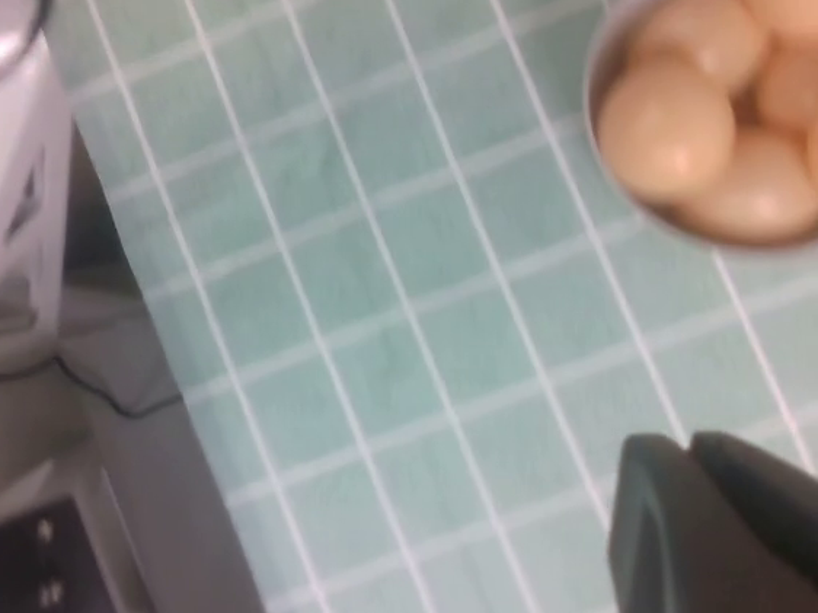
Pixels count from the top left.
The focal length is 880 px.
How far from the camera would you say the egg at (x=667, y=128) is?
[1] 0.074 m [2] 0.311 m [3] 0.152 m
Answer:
[2]
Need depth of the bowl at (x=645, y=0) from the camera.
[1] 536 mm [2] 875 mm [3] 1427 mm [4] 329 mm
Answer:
[4]
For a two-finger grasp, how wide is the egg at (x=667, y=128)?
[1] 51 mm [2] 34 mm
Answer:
[1]
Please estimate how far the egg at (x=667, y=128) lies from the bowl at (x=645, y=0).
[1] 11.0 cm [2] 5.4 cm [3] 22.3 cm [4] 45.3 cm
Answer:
[2]
